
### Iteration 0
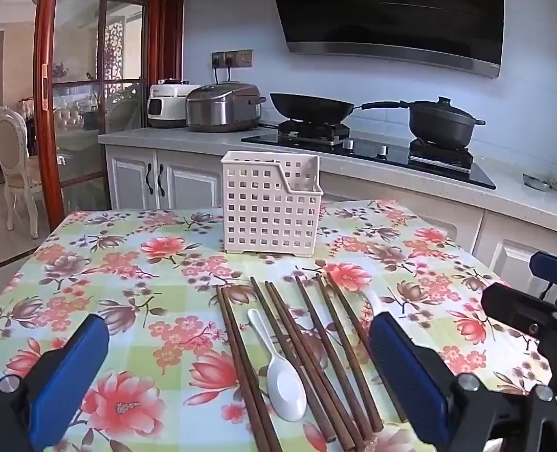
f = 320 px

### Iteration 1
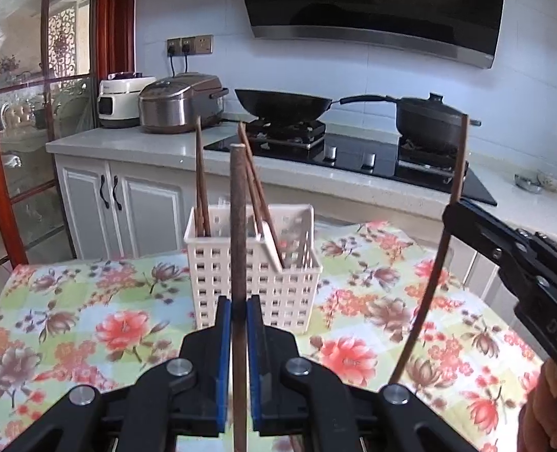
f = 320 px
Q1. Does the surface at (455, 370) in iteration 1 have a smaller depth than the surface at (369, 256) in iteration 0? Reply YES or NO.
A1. YES

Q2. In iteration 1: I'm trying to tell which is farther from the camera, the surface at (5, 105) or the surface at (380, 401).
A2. The surface at (5, 105)

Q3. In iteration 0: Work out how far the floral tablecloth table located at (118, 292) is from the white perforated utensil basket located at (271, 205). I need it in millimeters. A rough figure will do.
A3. ~248 mm

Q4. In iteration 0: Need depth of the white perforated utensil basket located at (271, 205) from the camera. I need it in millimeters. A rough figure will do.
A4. ~461 mm

